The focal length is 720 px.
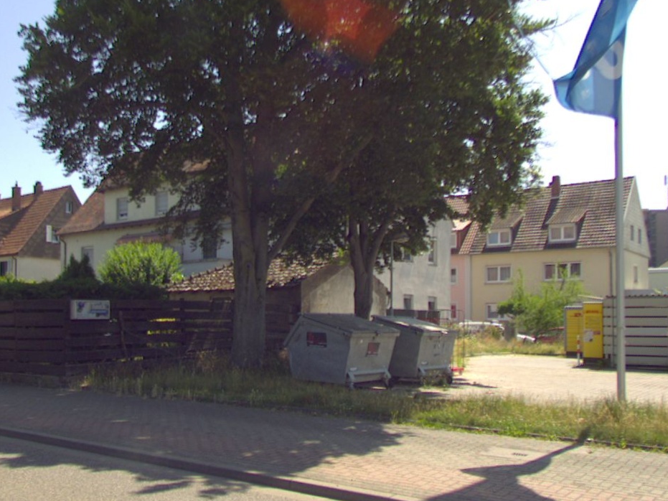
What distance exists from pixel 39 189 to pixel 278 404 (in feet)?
159

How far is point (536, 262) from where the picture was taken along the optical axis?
5433 cm

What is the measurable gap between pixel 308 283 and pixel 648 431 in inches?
558

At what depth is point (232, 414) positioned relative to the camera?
1082 centimetres

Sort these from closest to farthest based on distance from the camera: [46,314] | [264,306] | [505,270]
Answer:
[46,314], [264,306], [505,270]

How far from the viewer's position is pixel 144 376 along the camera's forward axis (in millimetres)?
14625

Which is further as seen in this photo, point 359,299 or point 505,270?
point 505,270

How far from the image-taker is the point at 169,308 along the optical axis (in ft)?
56.4

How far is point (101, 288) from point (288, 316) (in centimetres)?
771

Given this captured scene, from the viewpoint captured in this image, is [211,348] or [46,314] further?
[211,348]

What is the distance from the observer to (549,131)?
547 inches

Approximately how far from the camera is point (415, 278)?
3745 centimetres

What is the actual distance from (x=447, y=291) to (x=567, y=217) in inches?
706

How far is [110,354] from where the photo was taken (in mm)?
15375

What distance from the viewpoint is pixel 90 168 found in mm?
14074

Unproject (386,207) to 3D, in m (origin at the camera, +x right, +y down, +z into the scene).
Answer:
(1.43, -1.16, 20.99)

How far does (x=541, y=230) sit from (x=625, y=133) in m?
46.2

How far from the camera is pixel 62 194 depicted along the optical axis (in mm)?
52604

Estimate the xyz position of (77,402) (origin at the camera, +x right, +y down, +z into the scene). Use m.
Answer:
(-4.51, 2.61, 12.03)

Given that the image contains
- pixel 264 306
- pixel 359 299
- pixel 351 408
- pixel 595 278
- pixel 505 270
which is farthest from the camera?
pixel 505 270

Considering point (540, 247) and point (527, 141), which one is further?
point (540, 247)

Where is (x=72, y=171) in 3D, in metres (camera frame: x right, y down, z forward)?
(-5.57, -1.65, 14.80)

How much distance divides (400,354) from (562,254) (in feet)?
130
